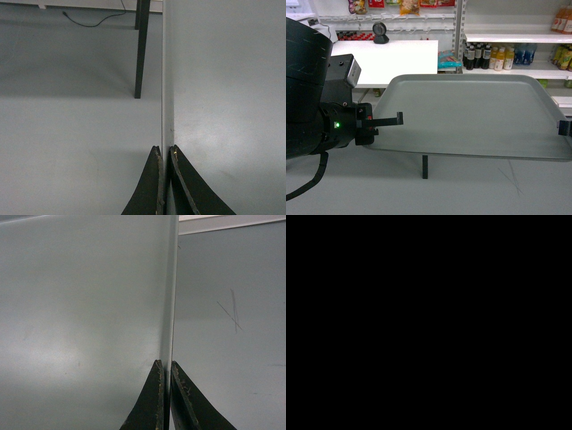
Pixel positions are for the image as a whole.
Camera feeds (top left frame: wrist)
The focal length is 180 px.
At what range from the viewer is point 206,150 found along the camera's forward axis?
4.23 inches

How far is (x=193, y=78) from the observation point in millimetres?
123

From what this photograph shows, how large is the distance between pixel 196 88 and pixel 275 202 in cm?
8.0

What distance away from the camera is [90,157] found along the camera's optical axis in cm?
92.5

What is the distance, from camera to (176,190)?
0.270ft

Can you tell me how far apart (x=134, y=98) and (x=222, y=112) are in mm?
974

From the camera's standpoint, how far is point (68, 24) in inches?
50.14

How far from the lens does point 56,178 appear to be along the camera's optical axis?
0.87 meters

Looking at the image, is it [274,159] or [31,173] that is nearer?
[274,159]

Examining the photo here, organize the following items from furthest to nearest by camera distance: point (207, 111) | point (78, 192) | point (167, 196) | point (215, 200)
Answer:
point (78, 192) → point (207, 111) → point (167, 196) → point (215, 200)

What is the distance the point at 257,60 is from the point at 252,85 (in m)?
0.02

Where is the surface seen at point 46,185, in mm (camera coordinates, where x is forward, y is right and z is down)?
(860, -479, 351)

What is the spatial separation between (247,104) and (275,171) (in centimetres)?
4.4

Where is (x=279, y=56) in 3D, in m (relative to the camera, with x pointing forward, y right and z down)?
(0.139, 0.102, -0.043)

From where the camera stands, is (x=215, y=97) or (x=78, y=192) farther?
(x=78, y=192)

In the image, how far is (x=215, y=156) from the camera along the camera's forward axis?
0.11 m

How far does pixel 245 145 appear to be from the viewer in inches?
4.38
